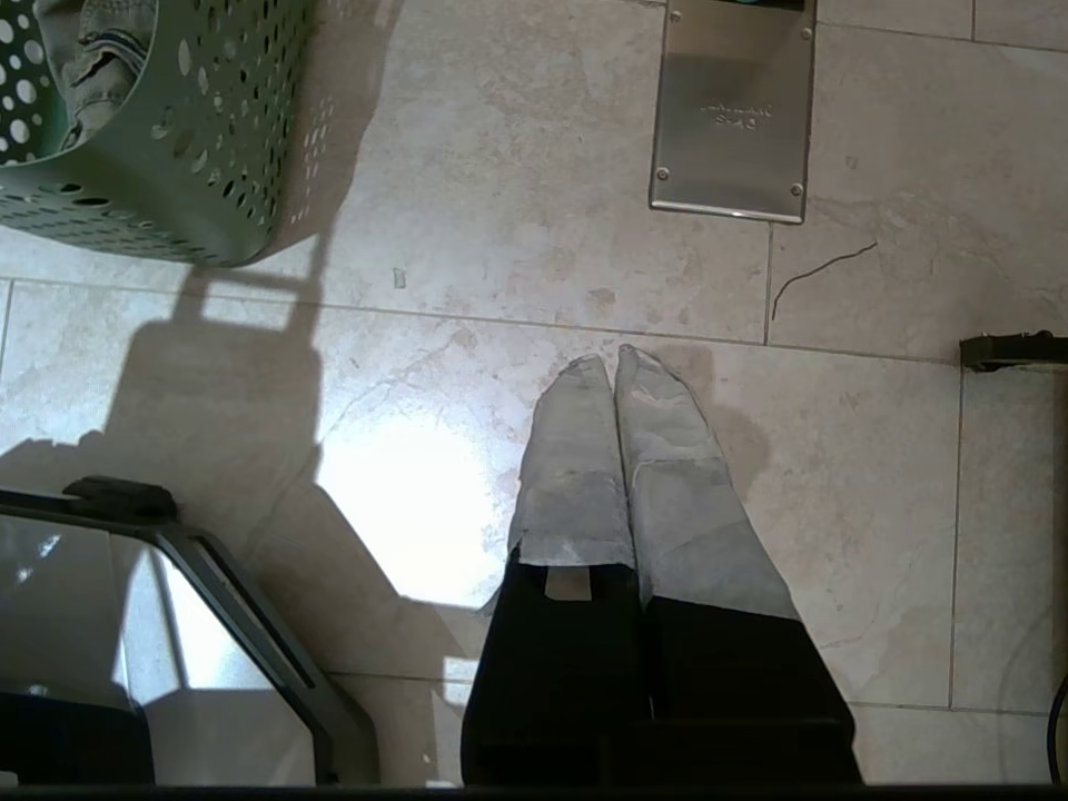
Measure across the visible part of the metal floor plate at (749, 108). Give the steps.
Physical size ~ 15.9 cm
Endpoints: (657, 102), (810, 112)
Size in the image = sqrt((810 - 657)**2 + (112 - 102)**2) = 153 px
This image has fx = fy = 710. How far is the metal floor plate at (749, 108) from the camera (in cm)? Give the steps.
Depth = focal length * physical size / size in the image = 710 * 15.9 / 153 = 73.8 cm
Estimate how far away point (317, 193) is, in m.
0.693
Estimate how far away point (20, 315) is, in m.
0.680
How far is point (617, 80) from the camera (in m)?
0.710
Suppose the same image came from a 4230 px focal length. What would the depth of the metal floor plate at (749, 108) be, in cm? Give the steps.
Depth = focal length * physical size / size in the image = 4230 * 15.9 / 153 = 439.6 cm
